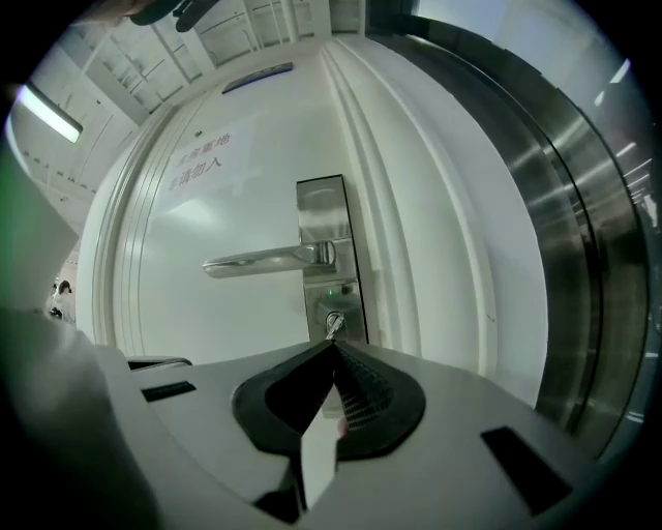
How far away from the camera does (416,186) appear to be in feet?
0.517

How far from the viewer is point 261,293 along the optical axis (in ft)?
0.639

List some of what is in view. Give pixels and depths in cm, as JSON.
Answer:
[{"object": "key", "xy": [333, 324], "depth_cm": 17.3}]

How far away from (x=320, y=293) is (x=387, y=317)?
80 mm

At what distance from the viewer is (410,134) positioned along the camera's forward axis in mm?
165

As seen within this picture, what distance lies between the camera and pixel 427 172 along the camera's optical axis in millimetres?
154

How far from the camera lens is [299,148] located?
0.230 m

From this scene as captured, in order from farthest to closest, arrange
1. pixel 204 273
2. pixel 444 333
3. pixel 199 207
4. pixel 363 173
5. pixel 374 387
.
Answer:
pixel 199 207
pixel 204 273
pixel 363 173
pixel 444 333
pixel 374 387

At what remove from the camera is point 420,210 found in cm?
15.4

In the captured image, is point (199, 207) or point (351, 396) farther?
point (199, 207)

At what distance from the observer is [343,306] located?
0.175m

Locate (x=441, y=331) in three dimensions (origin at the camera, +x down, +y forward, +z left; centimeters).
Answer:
(6.6, 13.1, -10.8)

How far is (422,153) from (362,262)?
6.36 inches

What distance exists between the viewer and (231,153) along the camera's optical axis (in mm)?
246

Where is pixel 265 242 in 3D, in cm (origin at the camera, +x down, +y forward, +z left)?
(-3.1, 20.6, 9.4)

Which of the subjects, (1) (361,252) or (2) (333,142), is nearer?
(1) (361,252)

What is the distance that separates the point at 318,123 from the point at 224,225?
25.3cm

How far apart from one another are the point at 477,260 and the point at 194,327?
39.1 cm
